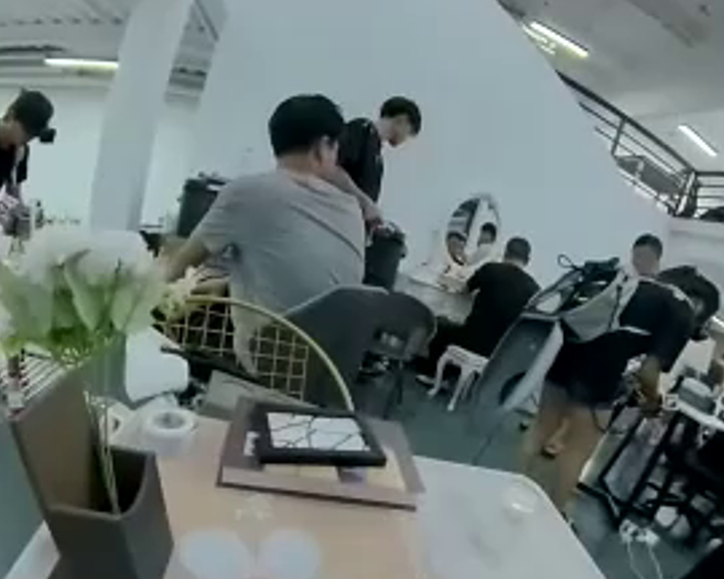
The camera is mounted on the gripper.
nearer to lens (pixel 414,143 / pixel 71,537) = pixel 71,537
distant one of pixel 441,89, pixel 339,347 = pixel 441,89
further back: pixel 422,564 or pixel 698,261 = pixel 698,261
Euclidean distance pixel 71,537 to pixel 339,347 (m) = 0.88
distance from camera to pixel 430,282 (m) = 3.07
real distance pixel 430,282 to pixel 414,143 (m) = 1.08
